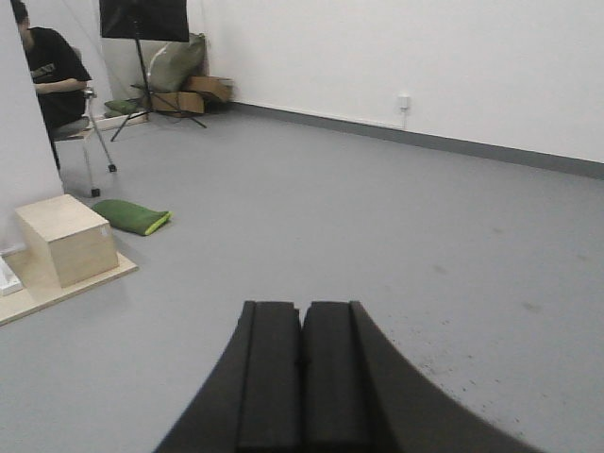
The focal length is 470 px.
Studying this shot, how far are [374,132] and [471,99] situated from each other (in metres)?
0.84

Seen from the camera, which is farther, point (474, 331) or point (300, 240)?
point (300, 240)

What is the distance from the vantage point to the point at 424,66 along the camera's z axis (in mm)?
3247

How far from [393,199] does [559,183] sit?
3.109 feet

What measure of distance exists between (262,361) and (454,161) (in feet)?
10.44

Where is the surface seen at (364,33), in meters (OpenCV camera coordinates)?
(0.478, -1.331, 3.506)

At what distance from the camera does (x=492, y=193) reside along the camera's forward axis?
8.436 ft

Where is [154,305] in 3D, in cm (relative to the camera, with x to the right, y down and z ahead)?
(-55.6, 35.8, 178.1)

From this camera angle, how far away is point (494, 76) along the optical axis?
115.25 inches

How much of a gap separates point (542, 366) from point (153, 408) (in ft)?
3.69

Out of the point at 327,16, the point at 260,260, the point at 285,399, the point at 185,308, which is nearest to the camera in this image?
the point at 285,399

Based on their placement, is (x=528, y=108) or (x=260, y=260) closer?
(x=260, y=260)

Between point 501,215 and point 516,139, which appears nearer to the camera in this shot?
point 501,215

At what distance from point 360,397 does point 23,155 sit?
2447 millimetres

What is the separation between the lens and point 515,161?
2995 millimetres

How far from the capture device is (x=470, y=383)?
1331 mm

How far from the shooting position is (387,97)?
11.617 ft

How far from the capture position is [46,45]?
2717 mm

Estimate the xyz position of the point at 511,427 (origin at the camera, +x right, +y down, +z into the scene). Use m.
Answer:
(0.534, 0.549, 1.195)

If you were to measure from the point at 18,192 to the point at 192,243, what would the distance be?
2.707ft

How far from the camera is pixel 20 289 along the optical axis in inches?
74.63

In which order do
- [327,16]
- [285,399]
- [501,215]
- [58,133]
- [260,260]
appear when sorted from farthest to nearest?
[327,16] → [58,133] → [501,215] → [260,260] → [285,399]

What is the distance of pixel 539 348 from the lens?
1.45 metres
